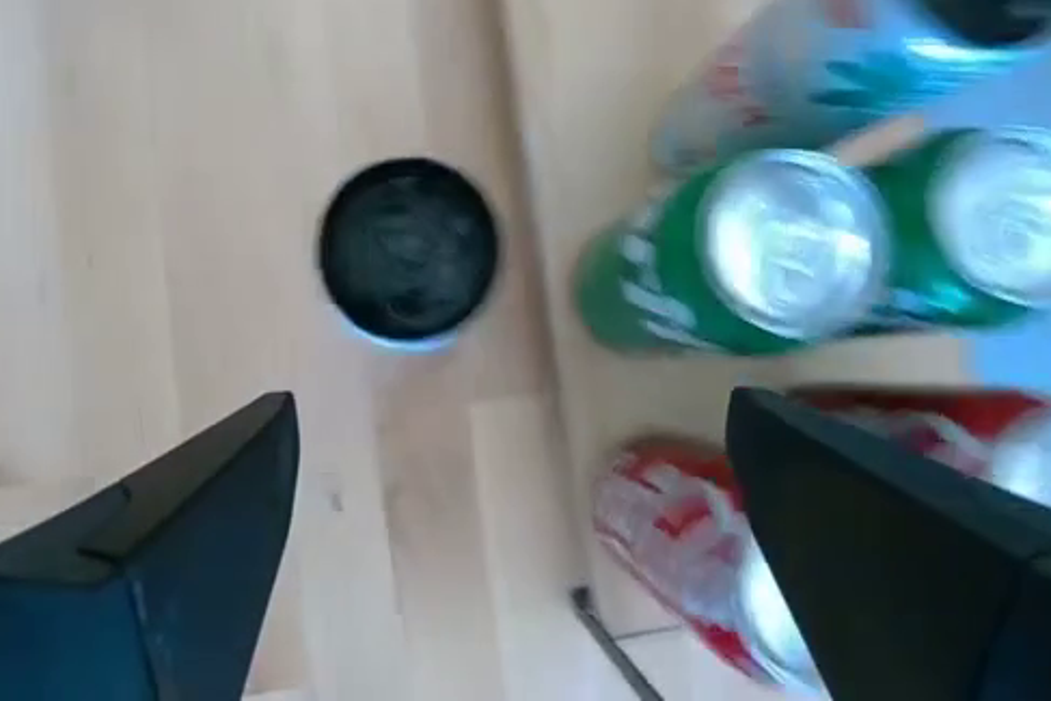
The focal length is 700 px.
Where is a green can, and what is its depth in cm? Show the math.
Position in the image: (993, 193)
Endpoints: (983, 131), (990, 327)
Size in the image = √((990 - 983)² + (327 - 131)²) = 196 px
True size ≈ 5.9 cm
Distance from the camera = focal length × true size / size in the image = 700 × 5.9 / 196 = 21.1 cm
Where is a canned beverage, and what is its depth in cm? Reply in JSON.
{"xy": [672, 529], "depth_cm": 22.1}
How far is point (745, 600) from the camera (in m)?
0.191
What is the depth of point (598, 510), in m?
0.294
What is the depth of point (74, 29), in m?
0.353
